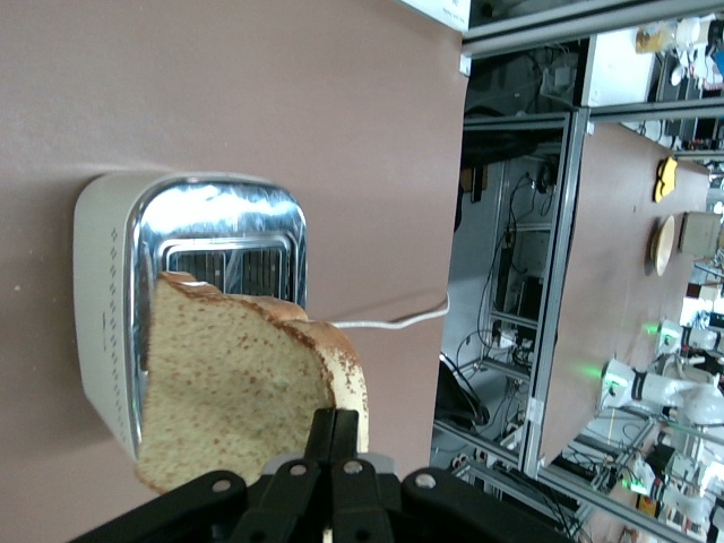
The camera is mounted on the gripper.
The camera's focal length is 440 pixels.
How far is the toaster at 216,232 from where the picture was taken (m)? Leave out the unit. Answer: 0.325
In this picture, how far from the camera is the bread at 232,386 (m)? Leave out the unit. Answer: 0.183
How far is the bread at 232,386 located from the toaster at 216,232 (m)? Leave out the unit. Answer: 0.171
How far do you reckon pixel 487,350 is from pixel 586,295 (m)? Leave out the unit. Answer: 1.054
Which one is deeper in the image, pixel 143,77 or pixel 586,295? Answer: pixel 586,295
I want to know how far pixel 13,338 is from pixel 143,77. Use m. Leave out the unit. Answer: 0.277
